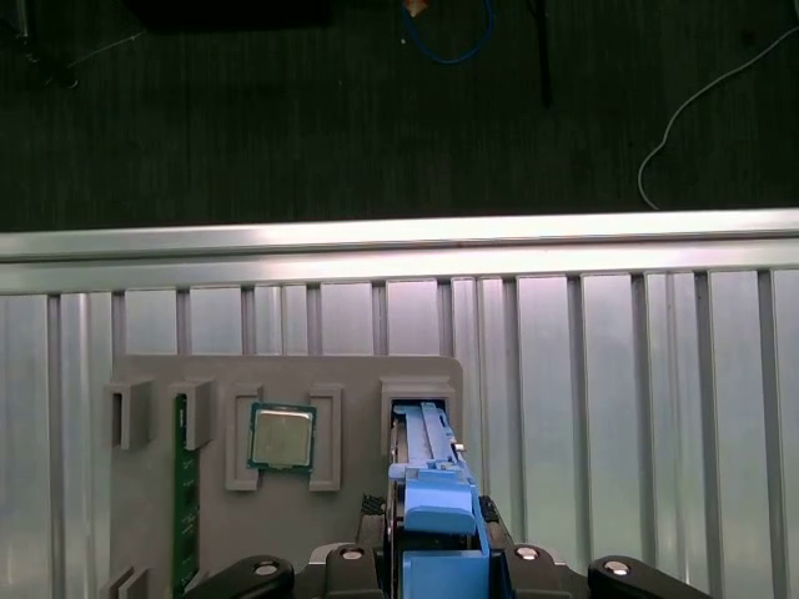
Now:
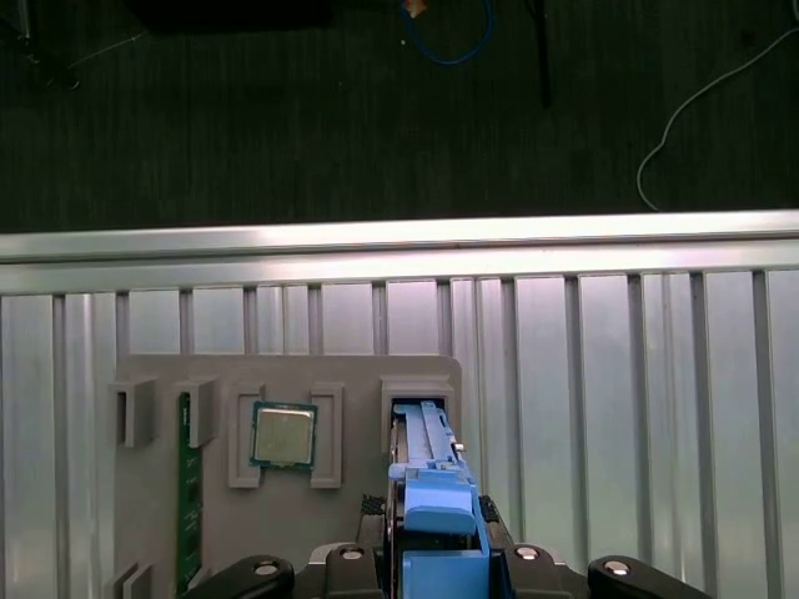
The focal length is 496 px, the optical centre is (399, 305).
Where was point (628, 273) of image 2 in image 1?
[631, 273]
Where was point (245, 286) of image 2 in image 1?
[243, 285]
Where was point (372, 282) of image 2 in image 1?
[372, 282]
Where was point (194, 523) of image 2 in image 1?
[190, 526]
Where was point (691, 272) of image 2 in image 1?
[695, 272]
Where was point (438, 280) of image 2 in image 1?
[439, 279]
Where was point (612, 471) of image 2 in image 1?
[615, 473]
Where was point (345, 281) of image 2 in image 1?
[344, 280]
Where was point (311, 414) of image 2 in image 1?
[310, 416]
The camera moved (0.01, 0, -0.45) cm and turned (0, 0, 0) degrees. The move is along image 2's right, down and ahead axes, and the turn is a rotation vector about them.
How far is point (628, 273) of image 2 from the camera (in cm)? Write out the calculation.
Match in image 1: (631, 273)
Lens distortion: small
With the camera's turn undone = (631, 273) rotated by (0, 0, 0) degrees = (631, 273)
Shift in x = 631 − 628 = 3 px, too small to triangulate
Depth by eye ≈ 30.8 cm
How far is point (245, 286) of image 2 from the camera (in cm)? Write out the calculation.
Match in image 1: (243, 285)
Lens distortion: small
With the camera's turn undone = (243, 285) rotated by (0, 0, 0) degrees = (243, 285)
Shift in x = 243 − 245 = -2 px, too small to triangulate
Depth by eye ≈ 30.3 cm
